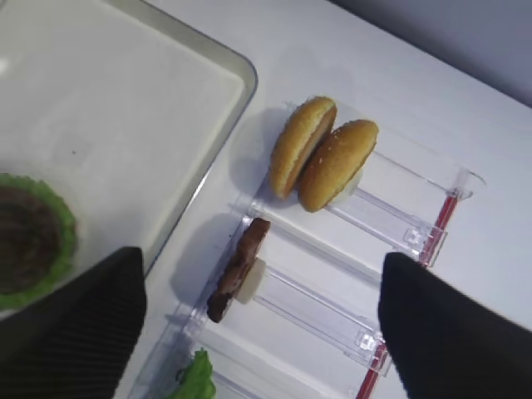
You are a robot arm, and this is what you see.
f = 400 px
In this picture, the bun halves located at (x=322, y=162) is left of the gripper or right?
right

How far does the TCP still need to travel forward to reach the level of the bun halves located at (x=322, y=162) (millimetres)? Leave out the unit.
200

